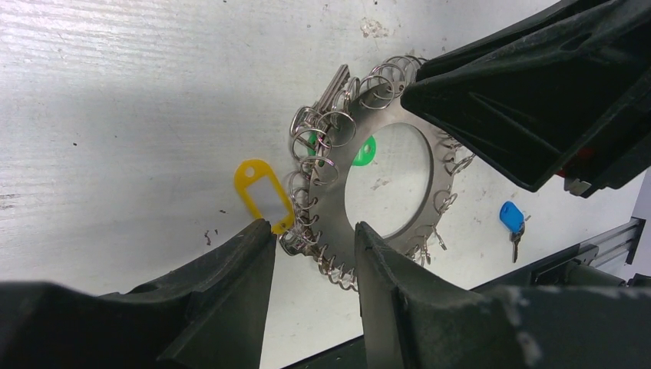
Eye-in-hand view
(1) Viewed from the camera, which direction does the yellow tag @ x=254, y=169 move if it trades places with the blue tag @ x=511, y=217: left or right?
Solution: right
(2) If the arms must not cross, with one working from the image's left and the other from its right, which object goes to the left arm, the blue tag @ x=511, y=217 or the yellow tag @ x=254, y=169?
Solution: the yellow tag
